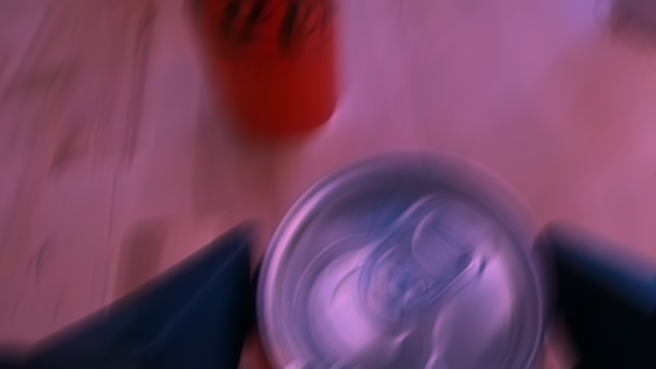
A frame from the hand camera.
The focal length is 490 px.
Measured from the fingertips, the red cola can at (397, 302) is 1.6 centimetres away.
